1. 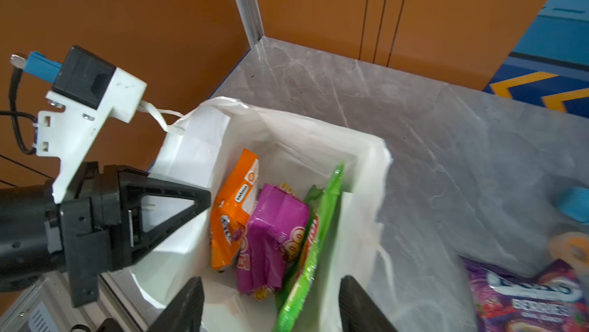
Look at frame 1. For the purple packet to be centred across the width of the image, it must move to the left.
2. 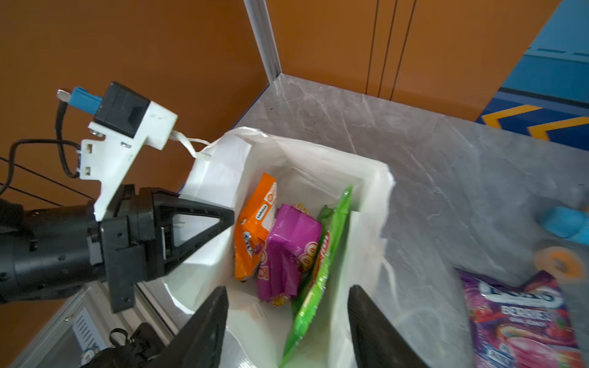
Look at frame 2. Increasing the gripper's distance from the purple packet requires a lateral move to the left.
